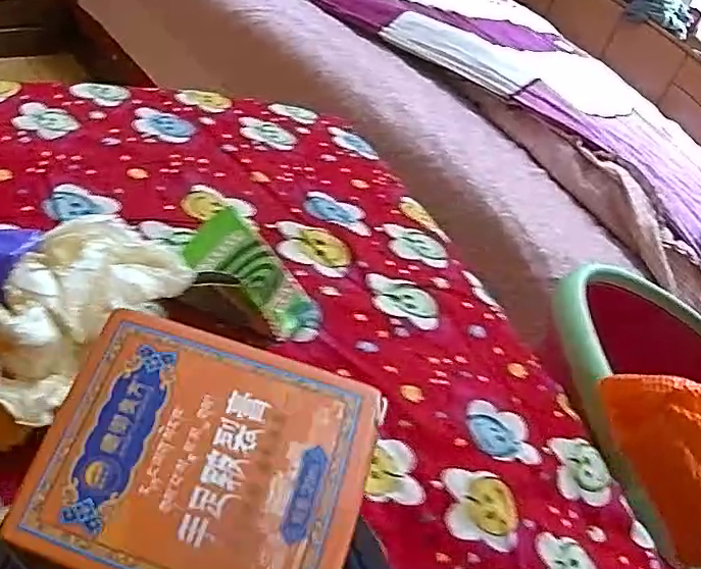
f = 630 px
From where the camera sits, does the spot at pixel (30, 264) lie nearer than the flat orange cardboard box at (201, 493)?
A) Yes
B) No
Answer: B
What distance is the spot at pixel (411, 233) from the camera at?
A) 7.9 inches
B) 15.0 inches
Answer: B
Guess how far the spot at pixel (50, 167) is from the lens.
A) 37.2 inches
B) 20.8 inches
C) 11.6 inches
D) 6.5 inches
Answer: C
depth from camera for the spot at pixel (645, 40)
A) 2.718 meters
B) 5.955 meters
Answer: A
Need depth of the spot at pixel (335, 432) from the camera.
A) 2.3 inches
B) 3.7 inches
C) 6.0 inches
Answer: B
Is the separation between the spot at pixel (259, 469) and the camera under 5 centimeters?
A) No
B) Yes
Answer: A
